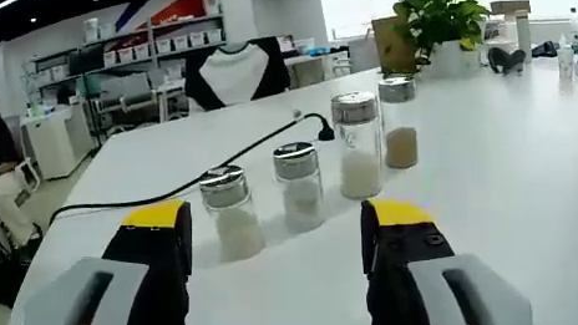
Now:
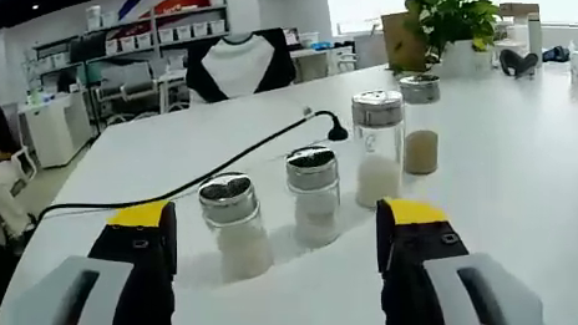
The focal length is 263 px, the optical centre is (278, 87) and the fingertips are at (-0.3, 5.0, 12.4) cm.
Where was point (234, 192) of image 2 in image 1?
[228, 180]
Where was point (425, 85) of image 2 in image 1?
[401, 85]
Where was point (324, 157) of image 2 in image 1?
[305, 149]
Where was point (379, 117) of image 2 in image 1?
[355, 115]
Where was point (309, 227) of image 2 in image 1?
[297, 214]
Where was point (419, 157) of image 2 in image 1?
[399, 152]
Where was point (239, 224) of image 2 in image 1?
[233, 208]
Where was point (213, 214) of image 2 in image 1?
[211, 200]
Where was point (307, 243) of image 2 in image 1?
[295, 229]
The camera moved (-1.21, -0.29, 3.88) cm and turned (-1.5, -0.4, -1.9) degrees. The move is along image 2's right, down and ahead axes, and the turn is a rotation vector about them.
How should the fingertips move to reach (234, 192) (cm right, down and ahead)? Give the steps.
In image 1: (228, 180)
Lens distortion: too large to triangulate
Depth by eye ≈ 17.6 cm
Right of the camera ≈ -3.2 cm
Down from the camera ≈ 7.5 cm
Offset = (right, down, depth) − fingertips = (-3.2, 7.5, 17.6) − (-0.3, 5.0, 12.4) = (-2.9, 2.5, 5.2) cm
Between the fingers? no
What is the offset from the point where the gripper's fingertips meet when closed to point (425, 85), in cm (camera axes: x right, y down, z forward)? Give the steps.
In image 1: (401, 85)
Lens distortion: too large to triangulate
Depth by eye ≈ 27.6 cm
Right of the camera ≈ 17.4 cm
Down from the camera ≈ -0.3 cm
Offset = (right, down, depth) − fingertips = (17.4, -0.3, 27.6) − (-0.3, 5.0, 12.4) = (17.7, -5.3, 15.2) cm
Between the fingers? no
